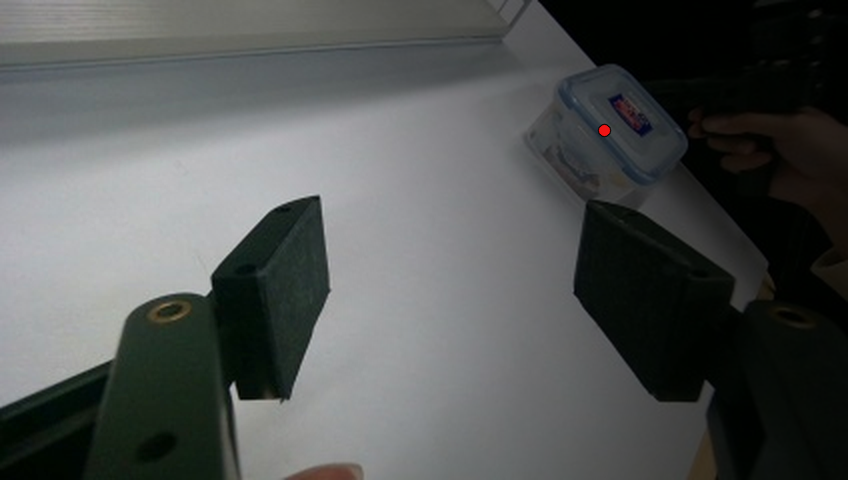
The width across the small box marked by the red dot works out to 8.8 cm.
